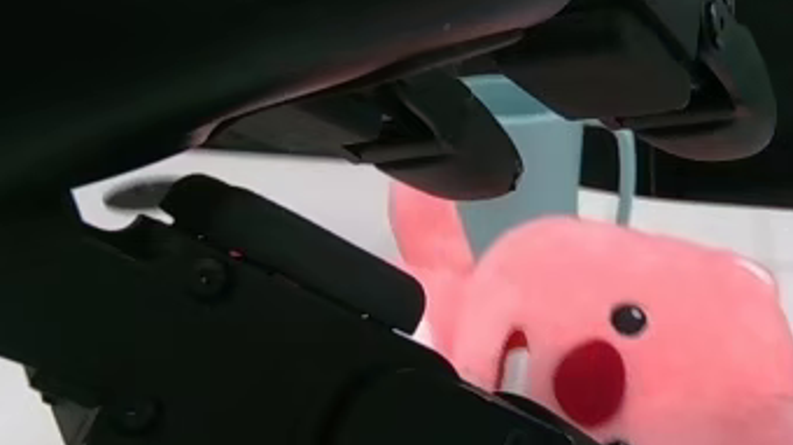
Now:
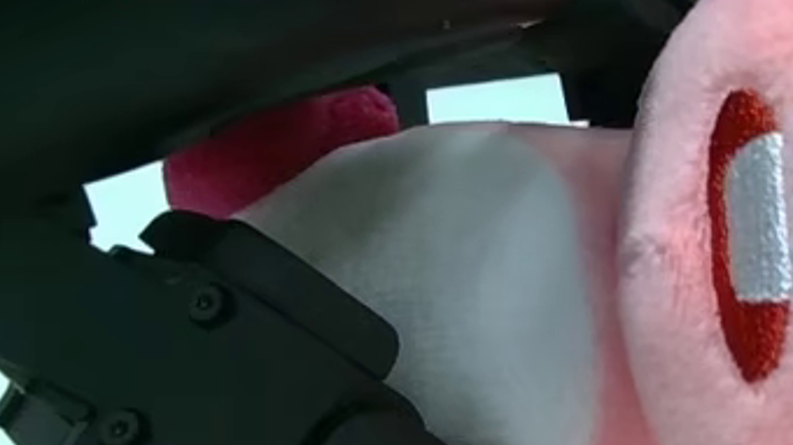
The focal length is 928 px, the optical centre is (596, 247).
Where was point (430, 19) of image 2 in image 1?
on the gripper
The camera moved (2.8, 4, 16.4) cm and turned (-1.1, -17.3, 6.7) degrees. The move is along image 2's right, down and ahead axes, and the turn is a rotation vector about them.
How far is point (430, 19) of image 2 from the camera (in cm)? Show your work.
Match in image 1: it moves with the camera, so can't triangulate
Depth by eye ≈ 7.8 cm
